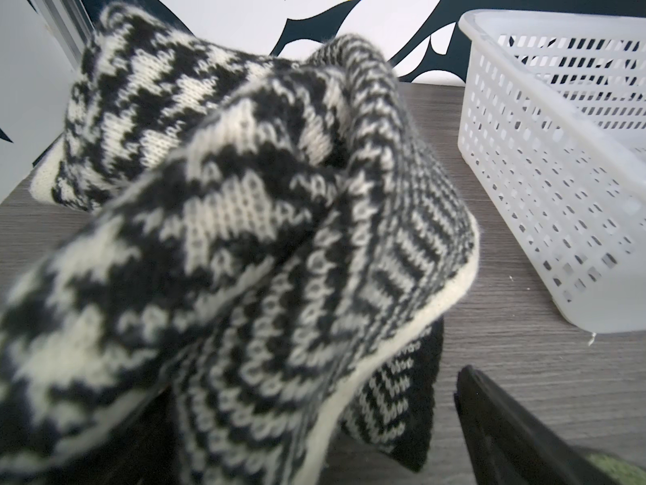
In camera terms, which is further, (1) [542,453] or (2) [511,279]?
(2) [511,279]

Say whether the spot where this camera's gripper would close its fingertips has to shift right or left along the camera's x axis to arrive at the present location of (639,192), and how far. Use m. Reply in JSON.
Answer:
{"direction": "right", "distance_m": 0.132}

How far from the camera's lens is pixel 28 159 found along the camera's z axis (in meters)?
0.279

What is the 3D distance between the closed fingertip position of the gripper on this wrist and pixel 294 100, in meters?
0.086

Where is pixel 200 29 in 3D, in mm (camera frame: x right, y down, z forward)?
(-159, -260, 346)

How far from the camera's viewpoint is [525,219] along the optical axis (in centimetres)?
20.2

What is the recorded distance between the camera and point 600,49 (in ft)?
0.837

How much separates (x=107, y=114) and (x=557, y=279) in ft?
0.837

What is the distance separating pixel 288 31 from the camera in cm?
35.5

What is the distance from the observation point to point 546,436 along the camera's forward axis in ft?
0.207

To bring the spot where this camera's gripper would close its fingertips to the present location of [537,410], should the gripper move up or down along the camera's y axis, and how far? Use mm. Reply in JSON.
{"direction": "down", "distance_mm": 40}

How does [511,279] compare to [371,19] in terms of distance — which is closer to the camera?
[511,279]

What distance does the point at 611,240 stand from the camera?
0.441 ft

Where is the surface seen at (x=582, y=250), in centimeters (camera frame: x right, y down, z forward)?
(14.8, 0.4, 15.4)

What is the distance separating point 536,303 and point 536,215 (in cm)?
5.8

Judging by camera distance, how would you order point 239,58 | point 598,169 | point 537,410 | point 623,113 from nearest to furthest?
point 239,58 → point 598,169 → point 537,410 → point 623,113

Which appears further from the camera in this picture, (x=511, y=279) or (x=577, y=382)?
(x=511, y=279)

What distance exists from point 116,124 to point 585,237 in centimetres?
22.9

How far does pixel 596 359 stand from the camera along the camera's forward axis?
0.565ft

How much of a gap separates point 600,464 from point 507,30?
291 mm

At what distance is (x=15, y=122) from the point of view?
27.6 cm

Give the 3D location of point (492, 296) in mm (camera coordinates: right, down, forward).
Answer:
(120, 36, 192)

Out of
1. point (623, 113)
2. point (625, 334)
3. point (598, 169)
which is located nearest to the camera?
point (598, 169)

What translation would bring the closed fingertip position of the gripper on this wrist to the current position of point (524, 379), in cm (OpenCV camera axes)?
(11.9, 2.8, 6.5)

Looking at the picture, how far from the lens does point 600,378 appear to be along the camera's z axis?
166 millimetres

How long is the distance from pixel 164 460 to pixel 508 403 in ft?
0.303
